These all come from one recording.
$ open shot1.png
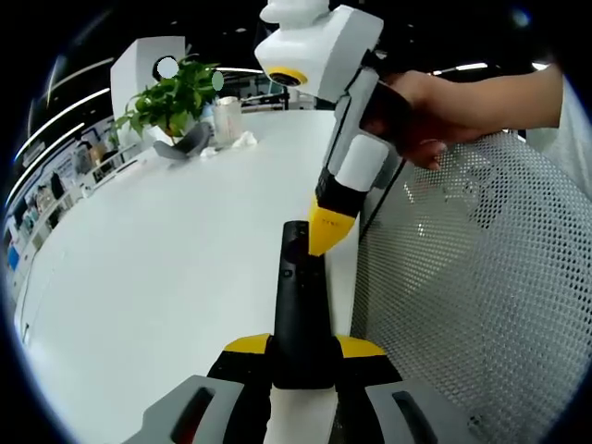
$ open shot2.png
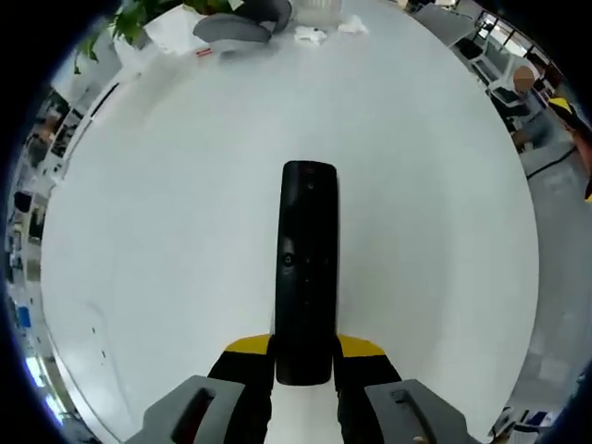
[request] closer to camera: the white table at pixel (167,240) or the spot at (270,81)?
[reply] white table at pixel (167,240)
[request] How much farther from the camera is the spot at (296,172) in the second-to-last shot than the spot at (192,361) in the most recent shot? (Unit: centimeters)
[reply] 20.0
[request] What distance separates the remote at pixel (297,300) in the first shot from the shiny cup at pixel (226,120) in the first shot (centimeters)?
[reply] 50.8
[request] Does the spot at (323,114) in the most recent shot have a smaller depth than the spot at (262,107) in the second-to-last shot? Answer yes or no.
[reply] Yes
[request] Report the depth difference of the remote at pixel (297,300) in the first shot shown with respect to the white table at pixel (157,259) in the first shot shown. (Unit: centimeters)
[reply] -4.5
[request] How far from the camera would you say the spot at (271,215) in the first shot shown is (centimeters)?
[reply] 22.8
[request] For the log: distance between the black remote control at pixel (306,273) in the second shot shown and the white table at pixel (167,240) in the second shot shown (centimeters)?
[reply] 11.6
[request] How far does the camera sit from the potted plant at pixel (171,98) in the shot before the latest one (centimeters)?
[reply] 32.8
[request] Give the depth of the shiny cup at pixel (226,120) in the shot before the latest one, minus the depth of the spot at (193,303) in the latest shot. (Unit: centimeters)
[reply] 29.9
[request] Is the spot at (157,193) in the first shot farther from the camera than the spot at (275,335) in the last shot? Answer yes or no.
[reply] Yes
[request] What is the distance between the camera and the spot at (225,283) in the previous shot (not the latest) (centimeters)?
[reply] 15.6
